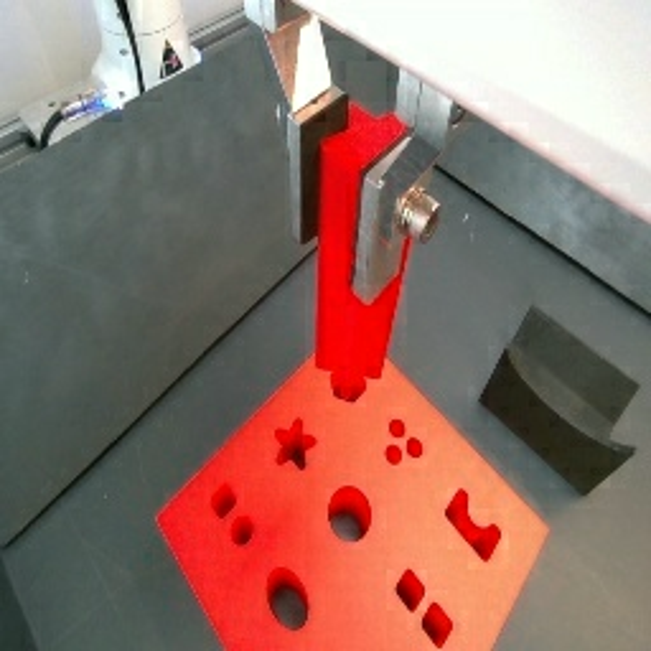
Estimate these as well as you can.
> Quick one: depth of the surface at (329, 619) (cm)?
28.8 centimeters
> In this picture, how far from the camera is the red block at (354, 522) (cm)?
35.5 centimeters
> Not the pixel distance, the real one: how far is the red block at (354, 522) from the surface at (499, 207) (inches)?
16.4 inches
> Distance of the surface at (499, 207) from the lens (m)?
0.578 meters
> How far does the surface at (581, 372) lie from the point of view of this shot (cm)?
43.1 centimeters
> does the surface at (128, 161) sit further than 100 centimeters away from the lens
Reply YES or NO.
NO
